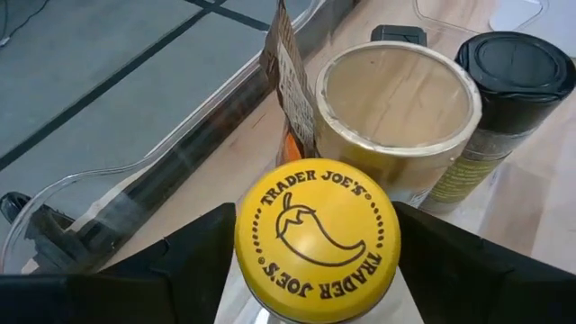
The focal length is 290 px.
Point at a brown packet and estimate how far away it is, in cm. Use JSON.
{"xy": [290, 76], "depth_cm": 13.6}
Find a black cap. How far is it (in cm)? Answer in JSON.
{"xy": [516, 73], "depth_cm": 11.5}
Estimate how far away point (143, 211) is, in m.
0.211
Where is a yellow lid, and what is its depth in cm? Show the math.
Pixel: (317, 236)
Endpoints: (234, 241), (400, 241)
Size in pixels = 400 − 234 = 166 px
Actual size ≈ 4.6 cm
Distance = focal length × actual size / size in pixels = 290 × 4.6 / 166 = 8.0 cm
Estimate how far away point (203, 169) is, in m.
0.231
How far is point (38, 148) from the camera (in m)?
1.417
